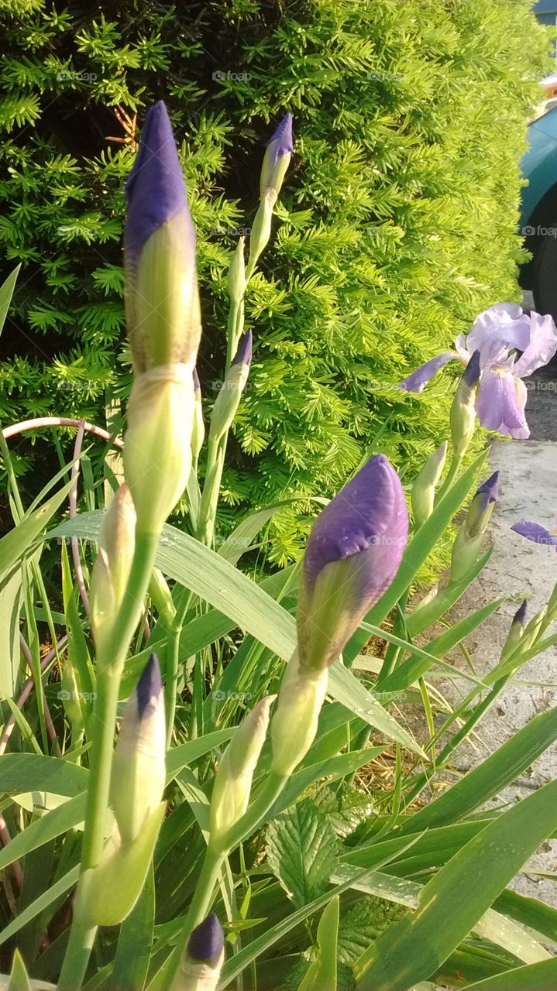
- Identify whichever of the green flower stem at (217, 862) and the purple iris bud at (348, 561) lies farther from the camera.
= green flower stem
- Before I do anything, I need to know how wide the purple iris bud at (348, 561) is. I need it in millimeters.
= 24
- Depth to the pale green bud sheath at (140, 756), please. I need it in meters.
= 0.260
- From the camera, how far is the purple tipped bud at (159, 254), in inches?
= 8.9
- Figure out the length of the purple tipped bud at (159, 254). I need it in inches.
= 2.3
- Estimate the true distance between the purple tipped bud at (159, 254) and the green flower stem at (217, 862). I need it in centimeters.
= 17.8
